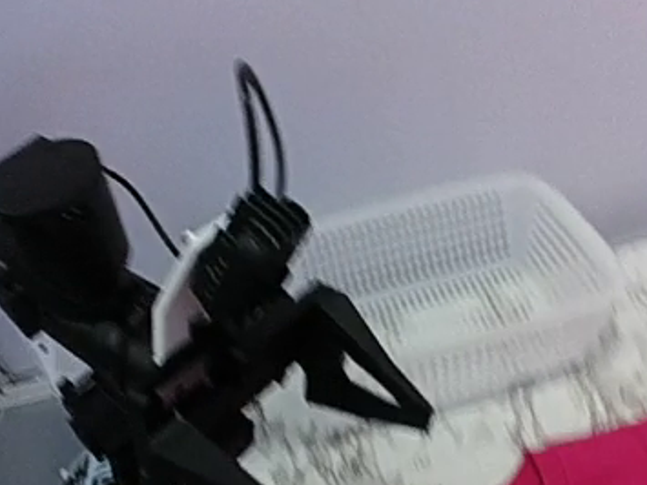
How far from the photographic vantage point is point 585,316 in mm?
513

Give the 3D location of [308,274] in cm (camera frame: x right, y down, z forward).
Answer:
(-1.7, 3.7, 73.4)

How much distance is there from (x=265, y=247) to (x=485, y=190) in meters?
0.546

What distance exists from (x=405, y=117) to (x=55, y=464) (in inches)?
21.61

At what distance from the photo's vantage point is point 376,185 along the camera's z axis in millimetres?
723

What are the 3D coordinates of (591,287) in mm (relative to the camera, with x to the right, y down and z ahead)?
(262, 41, 576)

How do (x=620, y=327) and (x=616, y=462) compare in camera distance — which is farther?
(x=620, y=327)

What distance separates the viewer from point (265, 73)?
635 millimetres

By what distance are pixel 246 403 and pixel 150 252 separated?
0.458 meters

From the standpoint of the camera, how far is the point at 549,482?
1.557 ft

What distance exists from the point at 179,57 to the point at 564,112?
43.9cm

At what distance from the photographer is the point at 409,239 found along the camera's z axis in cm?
73.5

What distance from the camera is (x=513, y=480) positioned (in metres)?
0.495

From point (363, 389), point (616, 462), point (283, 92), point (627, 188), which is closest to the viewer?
point (363, 389)

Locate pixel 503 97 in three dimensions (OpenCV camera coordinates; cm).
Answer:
(20.3, -16.6, 68.2)

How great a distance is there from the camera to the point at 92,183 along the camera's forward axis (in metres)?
0.265

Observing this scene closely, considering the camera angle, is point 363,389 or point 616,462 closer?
point 363,389

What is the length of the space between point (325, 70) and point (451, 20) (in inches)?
5.64

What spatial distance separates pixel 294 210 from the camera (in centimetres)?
22.9

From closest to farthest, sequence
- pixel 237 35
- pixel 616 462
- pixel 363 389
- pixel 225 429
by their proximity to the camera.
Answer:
pixel 225 429, pixel 363 389, pixel 616 462, pixel 237 35

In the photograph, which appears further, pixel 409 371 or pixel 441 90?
pixel 441 90

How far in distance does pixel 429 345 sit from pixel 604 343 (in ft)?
0.740

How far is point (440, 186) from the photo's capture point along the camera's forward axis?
733 mm
